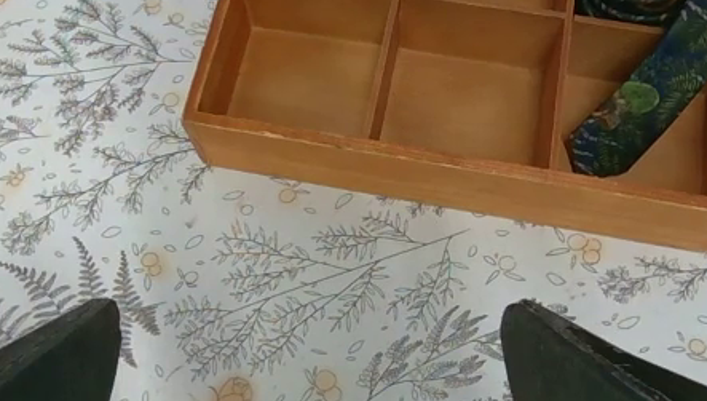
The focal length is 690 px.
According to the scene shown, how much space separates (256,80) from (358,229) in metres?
0.10

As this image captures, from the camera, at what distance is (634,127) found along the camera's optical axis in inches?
13.23

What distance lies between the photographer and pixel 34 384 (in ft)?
0.33

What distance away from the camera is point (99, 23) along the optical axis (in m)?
0.40

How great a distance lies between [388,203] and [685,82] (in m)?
0.15

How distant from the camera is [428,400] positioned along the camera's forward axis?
32.0 centimetres

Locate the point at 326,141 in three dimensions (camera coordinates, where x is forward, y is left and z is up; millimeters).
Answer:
(317, 13, 27)

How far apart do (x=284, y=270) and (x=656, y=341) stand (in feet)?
0.59

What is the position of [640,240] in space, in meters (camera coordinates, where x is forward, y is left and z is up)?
(0.343, -0.139, -0.020)

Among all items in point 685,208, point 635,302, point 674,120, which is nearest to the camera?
point 685,208

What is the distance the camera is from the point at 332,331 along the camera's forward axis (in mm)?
333

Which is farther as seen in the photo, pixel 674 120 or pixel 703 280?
pixel 674 120

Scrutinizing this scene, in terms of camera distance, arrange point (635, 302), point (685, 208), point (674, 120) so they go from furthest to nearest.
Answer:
point (674, 120)
point (635, 302)
point (685, 208)

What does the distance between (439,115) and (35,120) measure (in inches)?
8.81

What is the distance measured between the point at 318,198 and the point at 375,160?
0.05 metres

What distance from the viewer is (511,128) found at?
36.7 centimetres

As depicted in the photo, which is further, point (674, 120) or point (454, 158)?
point (674, 120)

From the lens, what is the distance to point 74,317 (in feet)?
0.41

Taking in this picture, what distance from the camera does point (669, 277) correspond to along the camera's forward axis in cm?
34.0

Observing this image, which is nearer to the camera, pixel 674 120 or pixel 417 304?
pixel 417 304

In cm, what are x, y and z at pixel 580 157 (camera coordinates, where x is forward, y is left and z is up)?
(34.4, -11.0, 2.1)

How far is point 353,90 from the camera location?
0.38 metres

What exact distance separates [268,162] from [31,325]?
0.14 m
